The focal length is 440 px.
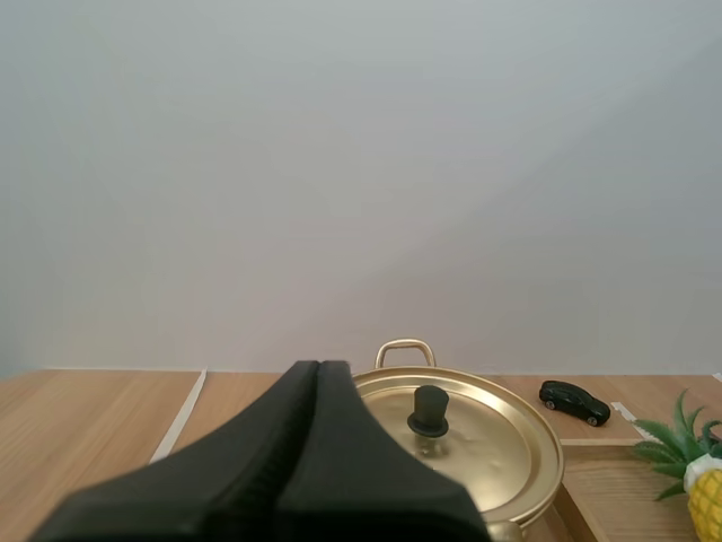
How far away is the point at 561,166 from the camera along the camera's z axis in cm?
45.3

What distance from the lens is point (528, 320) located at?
50.3 centimetres

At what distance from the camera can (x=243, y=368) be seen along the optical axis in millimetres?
506

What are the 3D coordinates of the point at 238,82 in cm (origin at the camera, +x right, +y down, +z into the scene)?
(-12.4, -17.8, 41.5)

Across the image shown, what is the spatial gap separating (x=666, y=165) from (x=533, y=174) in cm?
14.3

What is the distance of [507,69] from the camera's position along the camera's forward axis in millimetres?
423

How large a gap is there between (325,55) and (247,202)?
6.35 inches

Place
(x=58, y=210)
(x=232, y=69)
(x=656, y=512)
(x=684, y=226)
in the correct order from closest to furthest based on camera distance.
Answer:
1. (x=656, y=512)
2. (x=232, y=69)
3. (x=58, y=210)
4. (x=684, y=226)

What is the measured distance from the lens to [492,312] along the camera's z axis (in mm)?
498

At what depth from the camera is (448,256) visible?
0.477 meters

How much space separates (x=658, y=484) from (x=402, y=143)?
1.207 feet

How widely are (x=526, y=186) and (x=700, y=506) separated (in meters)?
0.302

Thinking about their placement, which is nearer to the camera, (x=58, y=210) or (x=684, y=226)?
(x=58, y=210)

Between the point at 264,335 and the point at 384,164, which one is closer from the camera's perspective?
the point at 384,164

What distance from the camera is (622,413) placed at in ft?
1.478

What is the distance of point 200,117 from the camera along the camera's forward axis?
16.63 inches

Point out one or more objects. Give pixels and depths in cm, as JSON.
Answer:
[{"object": "pot", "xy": [474, 443], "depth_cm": 28.6}]

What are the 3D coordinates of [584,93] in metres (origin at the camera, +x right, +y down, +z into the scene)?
(0.215, -0.176, 0.432)
